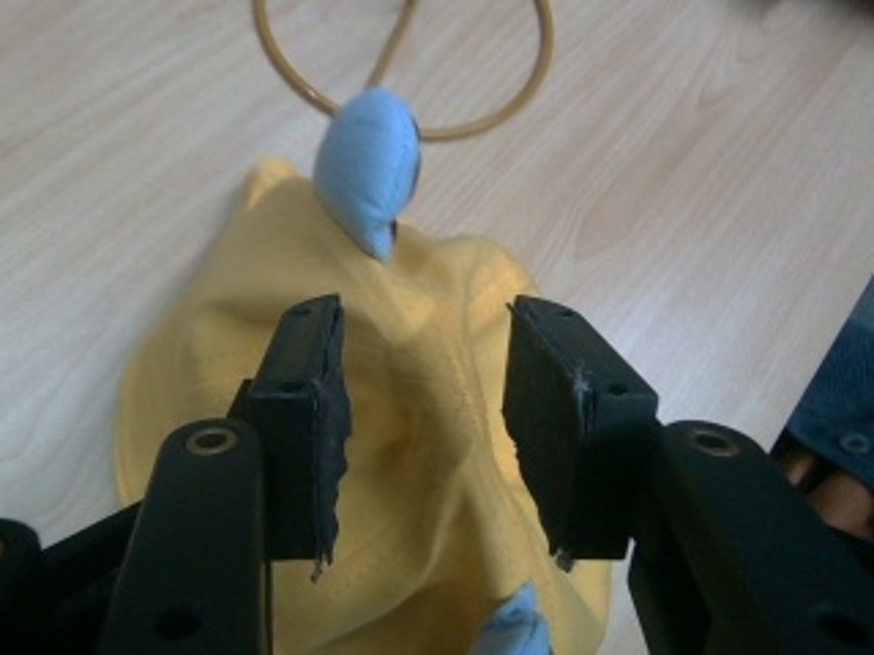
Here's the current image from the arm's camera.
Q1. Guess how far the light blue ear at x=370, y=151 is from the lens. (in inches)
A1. 4.9 inches

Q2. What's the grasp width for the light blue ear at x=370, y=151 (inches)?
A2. 0.8 inches

